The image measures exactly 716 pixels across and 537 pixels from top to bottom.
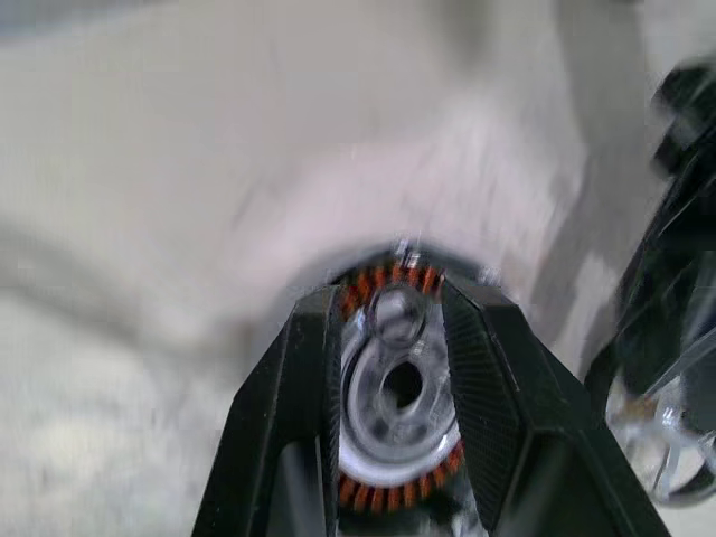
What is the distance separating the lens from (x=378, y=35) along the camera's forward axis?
0.161 meters

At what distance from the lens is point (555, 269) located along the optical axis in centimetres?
20.3

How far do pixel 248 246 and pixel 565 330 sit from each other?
152 mm

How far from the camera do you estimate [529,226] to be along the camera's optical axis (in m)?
0.196

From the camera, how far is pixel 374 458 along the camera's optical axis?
0.134 m

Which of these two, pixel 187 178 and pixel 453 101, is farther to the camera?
pixel 453 101

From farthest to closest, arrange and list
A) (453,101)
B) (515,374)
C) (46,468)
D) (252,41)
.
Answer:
(453,101) > (252,41) > (46,468) > (515,374)

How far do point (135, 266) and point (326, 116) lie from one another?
3.07 inches

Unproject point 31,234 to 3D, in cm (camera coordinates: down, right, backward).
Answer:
(-0.9, -8.3, -11.4)

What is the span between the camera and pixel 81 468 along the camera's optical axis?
4.64 inches

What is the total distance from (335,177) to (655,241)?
0.100 m

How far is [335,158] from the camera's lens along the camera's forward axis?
15.2cm

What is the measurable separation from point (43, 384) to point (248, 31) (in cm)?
11.9

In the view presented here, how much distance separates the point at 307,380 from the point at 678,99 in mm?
158

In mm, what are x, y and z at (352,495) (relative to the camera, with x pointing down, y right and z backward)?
(68, 0, -131)

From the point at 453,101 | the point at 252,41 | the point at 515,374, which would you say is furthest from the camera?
the point at 453,101

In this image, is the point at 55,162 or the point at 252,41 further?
the point at 252,41

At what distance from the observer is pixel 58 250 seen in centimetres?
11.6

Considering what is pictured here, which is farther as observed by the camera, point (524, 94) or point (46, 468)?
point (524, 94)

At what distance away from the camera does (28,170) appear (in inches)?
4.46

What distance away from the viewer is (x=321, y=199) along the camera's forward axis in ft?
0.490

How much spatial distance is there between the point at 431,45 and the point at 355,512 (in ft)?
0.552

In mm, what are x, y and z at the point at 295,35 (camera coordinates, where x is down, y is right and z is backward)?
(-78, -19, -147)
